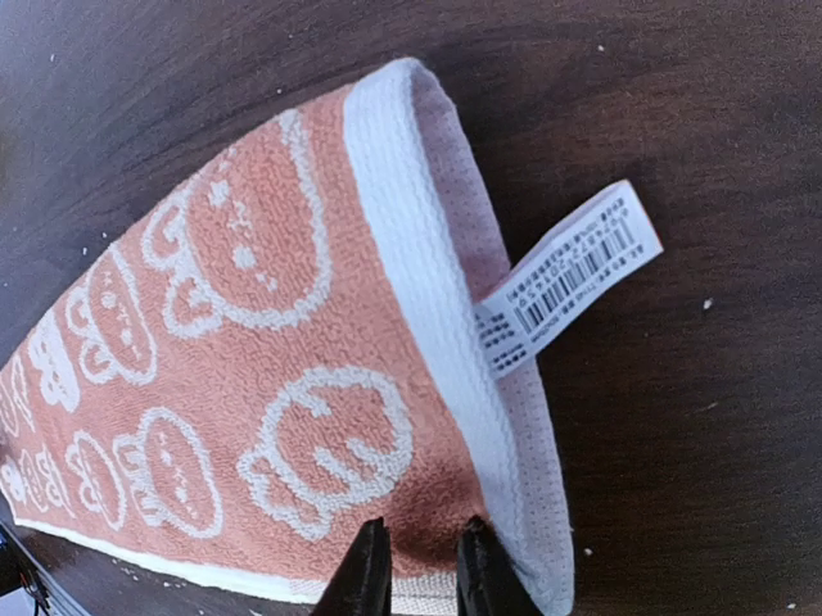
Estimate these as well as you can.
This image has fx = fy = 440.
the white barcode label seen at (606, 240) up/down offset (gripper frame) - 6.8 cm up.
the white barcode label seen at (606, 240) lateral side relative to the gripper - Right.
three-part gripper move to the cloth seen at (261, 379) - 4.1 cm to the left, 2.9 cm up, 2.4 cm forward.
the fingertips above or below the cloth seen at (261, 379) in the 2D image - Below.
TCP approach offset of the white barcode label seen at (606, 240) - 0.9 cm.
